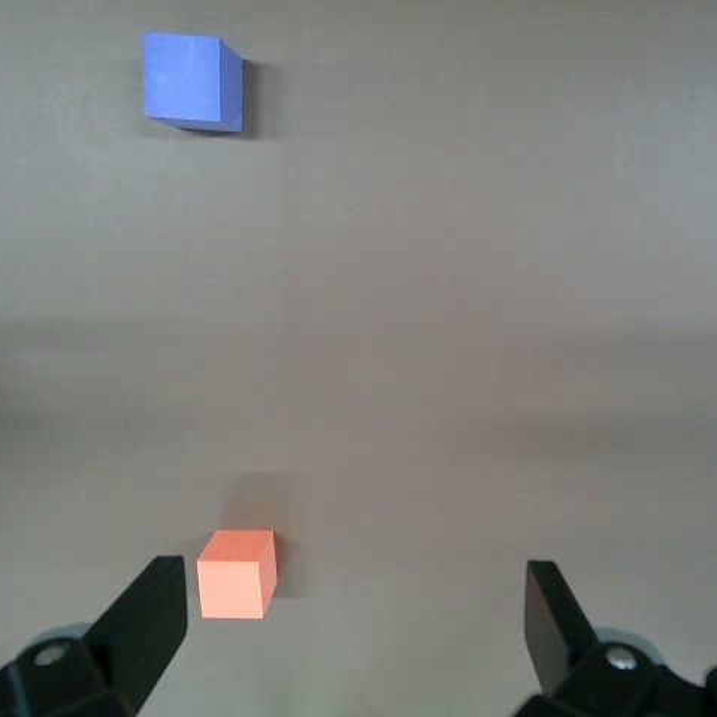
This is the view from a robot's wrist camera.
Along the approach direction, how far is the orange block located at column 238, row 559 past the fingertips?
Roughly 37.4cm ahead of the tips.

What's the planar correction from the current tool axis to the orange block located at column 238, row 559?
Move the gripper 14.1cm left and 17.5cm down.

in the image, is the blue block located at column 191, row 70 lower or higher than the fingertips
In the image, the blue block located at column 191, row 70 appears higher than the fingertips.

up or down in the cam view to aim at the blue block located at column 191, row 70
Direction: up.

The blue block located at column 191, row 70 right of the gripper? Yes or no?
No.

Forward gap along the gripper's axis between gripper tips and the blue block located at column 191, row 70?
Close to 30.9cm.

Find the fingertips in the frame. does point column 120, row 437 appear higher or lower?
Point column 120, row 437 is higher in the frame.

